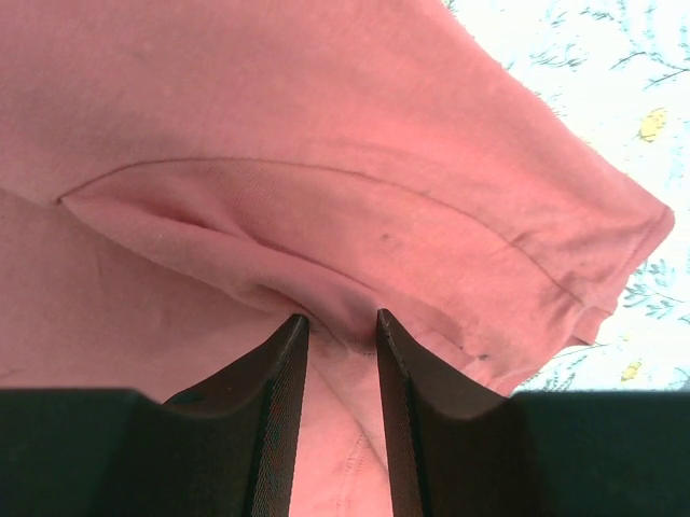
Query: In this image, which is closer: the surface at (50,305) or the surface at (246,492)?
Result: The surface at (246,492).
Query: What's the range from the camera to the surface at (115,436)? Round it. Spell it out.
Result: Three centimetres.
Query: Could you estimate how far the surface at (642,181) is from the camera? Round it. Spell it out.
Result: Twenty-two centimetres.
